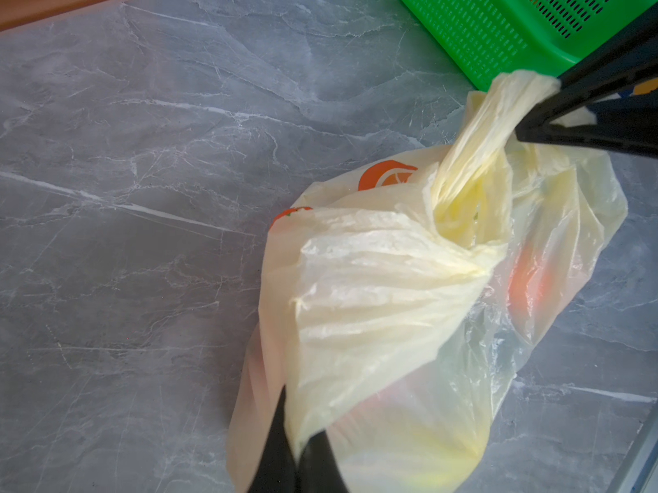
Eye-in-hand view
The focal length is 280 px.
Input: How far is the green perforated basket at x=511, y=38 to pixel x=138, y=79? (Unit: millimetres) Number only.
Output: 419
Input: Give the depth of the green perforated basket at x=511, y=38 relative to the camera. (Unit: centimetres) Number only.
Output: 33.2
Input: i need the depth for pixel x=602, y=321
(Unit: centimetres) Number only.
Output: 35.6
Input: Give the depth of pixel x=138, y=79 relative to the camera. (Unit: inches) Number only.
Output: 11.1
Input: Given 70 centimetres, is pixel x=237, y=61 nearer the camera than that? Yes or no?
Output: Yes.
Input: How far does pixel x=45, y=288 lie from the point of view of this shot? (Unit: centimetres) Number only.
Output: 20.9
